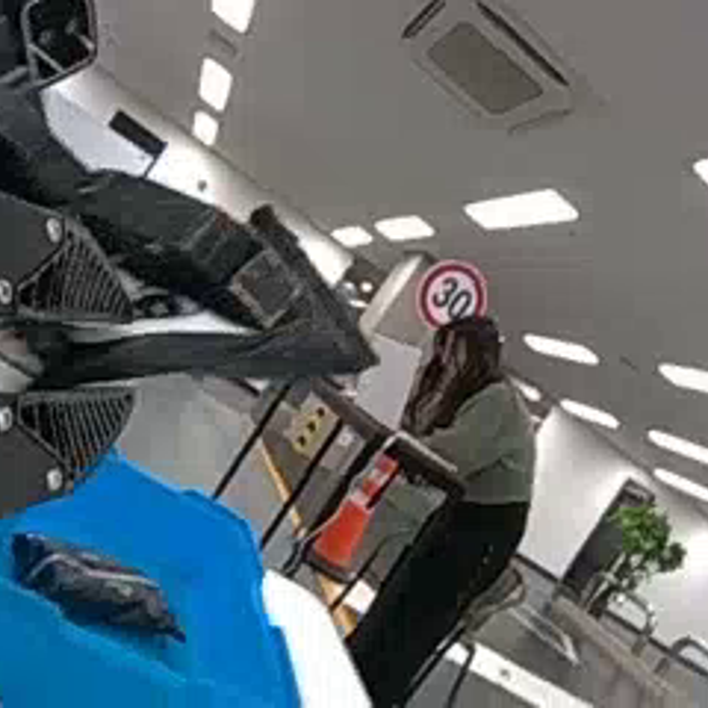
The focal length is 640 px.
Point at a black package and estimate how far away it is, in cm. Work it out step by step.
Location: (101, 591)
Edge pixels: (15, 563), (174, 616)
Apparent size = sqrt((174 - 15)^2 + (616 - 563)^2) = 168 px
True size ≈ 12.3 cm
Distance from the camera = focal length * true size / apparent size = 640 * 12.3 / 168 = 46.9 cm
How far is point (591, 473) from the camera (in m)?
6.94
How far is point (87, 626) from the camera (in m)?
0.45
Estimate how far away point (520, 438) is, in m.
2.06
